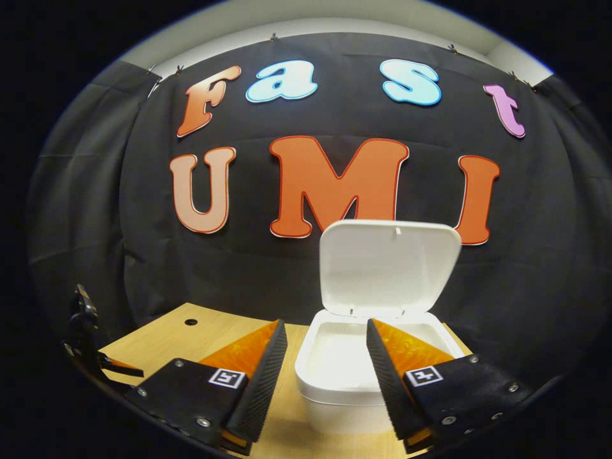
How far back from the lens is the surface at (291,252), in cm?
approx. 55.3 centimeters

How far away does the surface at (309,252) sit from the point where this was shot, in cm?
approx. 54.1 centimeters

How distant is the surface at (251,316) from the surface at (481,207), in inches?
approx. 34.1 inches

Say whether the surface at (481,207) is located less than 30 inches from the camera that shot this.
yes

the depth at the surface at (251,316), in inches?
approx. 27.1 inches

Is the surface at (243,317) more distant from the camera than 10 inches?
yes

